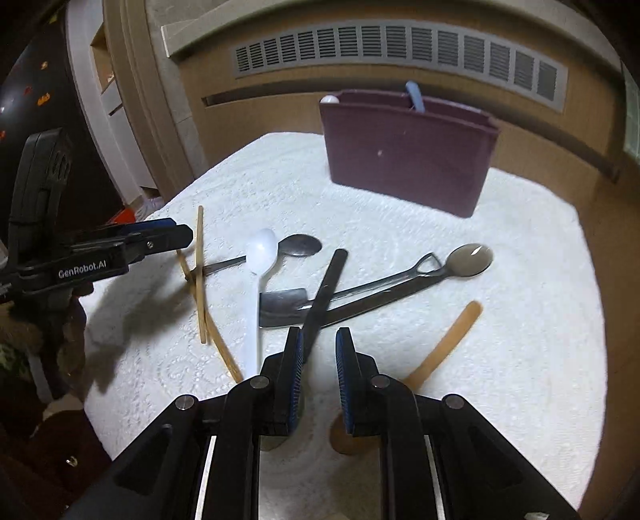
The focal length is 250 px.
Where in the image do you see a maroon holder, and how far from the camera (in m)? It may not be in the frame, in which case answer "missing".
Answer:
(404,160), 0.215m
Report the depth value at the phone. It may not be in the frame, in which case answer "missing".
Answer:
missing
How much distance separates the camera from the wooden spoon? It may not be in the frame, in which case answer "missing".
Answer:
0.144m.
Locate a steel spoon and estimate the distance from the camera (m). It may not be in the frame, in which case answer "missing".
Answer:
(470,261), 0.174m
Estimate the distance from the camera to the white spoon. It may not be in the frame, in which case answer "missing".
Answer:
0.199m or so.
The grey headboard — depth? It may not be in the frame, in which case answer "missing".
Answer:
missing
